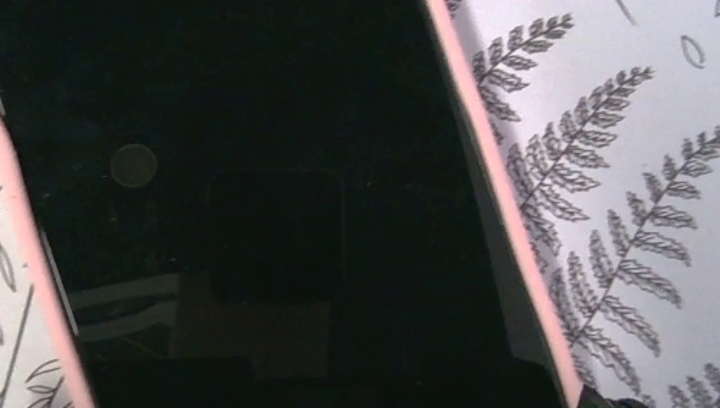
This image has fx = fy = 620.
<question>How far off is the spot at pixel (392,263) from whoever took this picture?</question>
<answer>~10.8 centimeters</answer>
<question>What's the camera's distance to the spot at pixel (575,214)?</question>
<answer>~11.8 centimeters</answer>
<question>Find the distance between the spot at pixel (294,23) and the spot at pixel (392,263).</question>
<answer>~4.5 centimeters</answer>
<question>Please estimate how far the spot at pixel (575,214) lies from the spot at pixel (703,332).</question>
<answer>~3.3 centimeters</answer>
